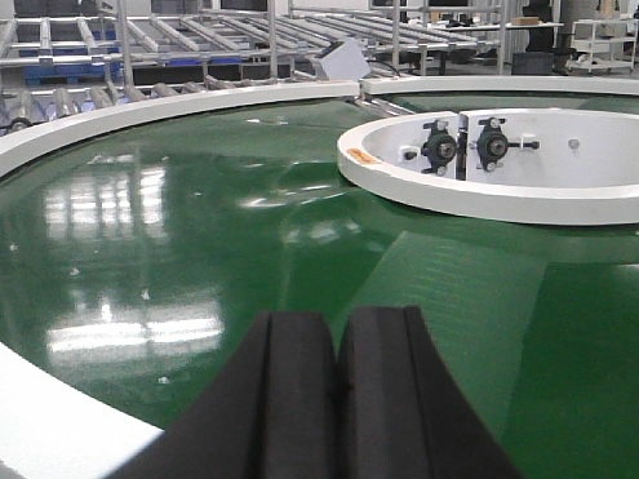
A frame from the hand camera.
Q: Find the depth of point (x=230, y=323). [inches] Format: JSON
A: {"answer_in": 20.5}
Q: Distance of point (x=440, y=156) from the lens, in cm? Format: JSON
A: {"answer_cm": 114.9}
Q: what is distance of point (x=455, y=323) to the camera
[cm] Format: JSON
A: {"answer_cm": 51.4}
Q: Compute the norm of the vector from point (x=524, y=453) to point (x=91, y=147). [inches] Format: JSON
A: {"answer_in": 37.1}
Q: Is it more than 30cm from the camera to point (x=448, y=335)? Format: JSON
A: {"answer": true}
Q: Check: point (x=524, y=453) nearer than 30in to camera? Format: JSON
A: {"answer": true}
